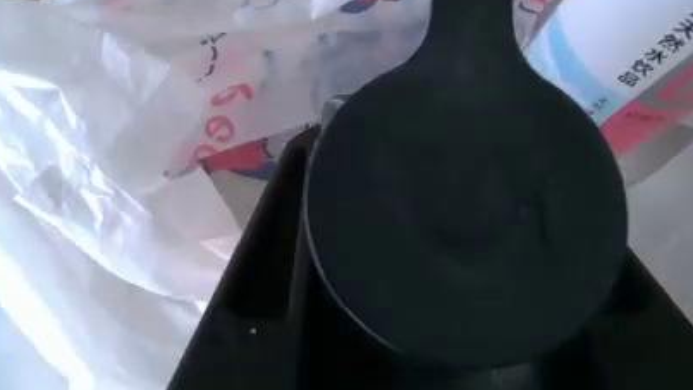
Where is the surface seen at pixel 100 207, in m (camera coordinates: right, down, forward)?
(-0.060, 0.003, 0.135)

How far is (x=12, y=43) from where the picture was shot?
130 mm

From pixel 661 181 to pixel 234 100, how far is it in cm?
19.6

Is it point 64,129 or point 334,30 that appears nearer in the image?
point 64,129

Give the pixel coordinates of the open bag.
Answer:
(55, 213)

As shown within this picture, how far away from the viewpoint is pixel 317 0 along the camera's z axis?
204mm

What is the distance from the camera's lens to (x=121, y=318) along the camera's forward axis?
15.5 cm

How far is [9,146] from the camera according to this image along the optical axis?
13.4cm

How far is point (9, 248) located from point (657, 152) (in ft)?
0.860

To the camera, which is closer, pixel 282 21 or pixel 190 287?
pixel 190 287

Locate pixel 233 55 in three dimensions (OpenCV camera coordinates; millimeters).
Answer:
(-43, -53, 205)

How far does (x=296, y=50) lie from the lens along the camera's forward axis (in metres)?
0.216

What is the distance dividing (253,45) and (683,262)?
0.208m

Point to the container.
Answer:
(465, 213)

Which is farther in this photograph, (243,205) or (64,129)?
(243,205)

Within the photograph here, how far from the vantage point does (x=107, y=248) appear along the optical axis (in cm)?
13.7

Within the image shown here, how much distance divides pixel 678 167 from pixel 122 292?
0.242 metres

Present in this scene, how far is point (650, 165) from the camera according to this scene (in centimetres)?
25.4

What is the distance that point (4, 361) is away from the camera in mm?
160
